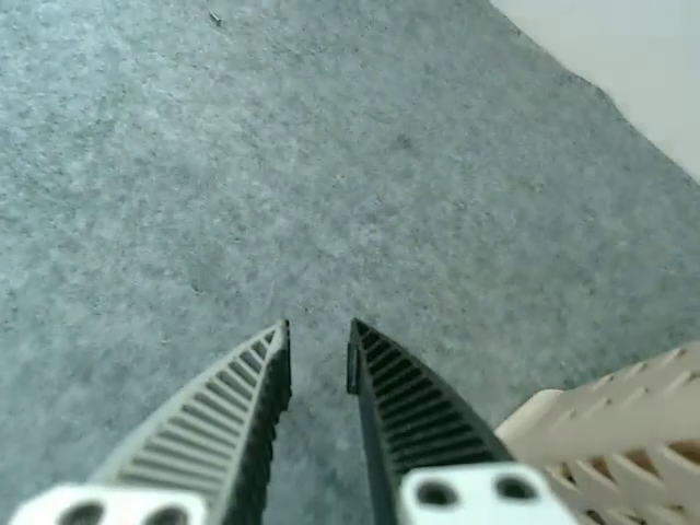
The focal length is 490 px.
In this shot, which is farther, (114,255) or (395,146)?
(395,146)

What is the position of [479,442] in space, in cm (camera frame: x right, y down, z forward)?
(2.3, 3.1, 8.6)

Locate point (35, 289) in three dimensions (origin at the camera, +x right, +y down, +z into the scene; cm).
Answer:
(-11.0, 0.8, 17.3)

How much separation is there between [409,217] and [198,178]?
98mm

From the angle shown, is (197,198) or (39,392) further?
(197,198)

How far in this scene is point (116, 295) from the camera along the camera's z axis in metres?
0.18

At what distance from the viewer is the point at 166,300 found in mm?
184

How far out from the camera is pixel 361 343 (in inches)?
4.71

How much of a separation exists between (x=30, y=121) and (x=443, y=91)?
0.21m

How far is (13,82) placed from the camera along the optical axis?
20.6 centimetres

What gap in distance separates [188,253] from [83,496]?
0.13 metres

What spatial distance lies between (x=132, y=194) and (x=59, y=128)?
4.2cm

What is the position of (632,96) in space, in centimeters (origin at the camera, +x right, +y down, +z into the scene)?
(20.6, -12.2, 35.9)

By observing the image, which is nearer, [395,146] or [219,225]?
[219,225]

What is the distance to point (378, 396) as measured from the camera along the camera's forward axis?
10.2 centimetres

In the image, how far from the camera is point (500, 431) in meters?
0.20

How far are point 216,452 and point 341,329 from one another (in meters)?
0.12

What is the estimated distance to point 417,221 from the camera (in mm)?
236

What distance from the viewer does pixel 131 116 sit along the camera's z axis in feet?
0.71

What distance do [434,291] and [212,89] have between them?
142 millimetres

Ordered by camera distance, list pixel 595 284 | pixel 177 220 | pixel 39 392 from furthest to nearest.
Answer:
pixel 595 284, pixel 177 220, pixel 39 392

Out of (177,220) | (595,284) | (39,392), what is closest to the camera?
(39,392)

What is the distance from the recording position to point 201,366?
0.17m
